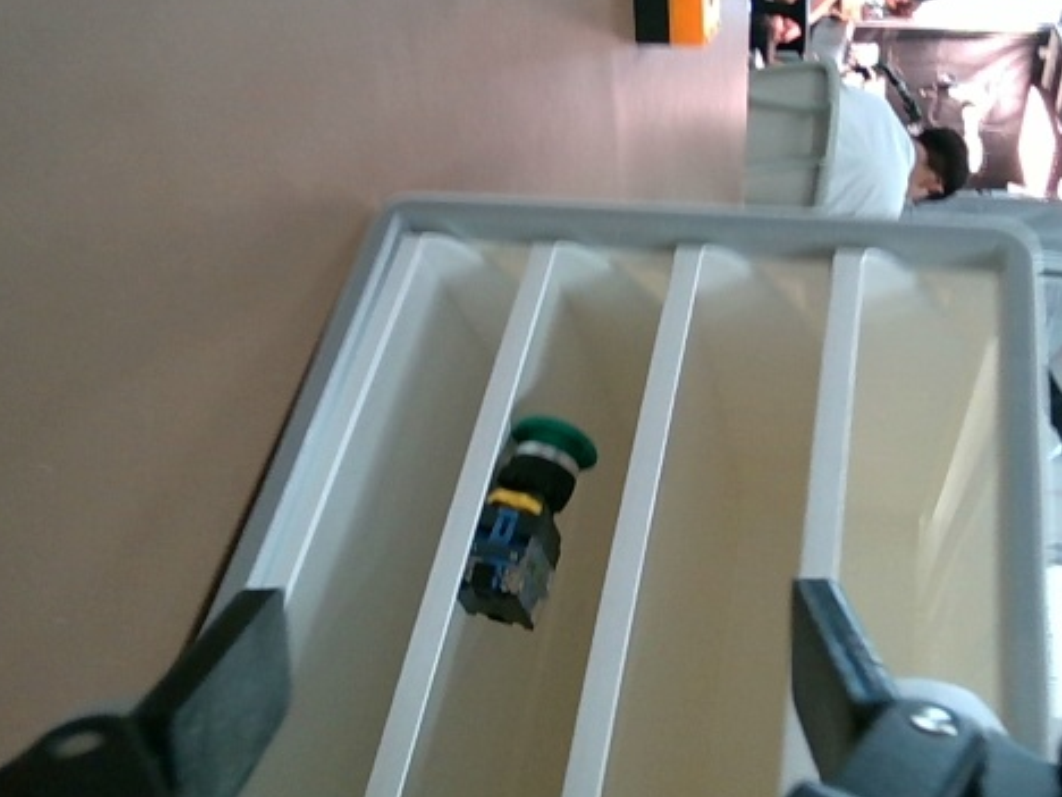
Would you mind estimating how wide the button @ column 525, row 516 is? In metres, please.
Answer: Approximately 0.032 metres.
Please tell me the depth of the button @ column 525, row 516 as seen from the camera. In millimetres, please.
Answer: Approximately 342 millimetres.
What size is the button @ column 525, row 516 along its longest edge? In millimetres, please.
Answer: Approximately 81 millimetres.
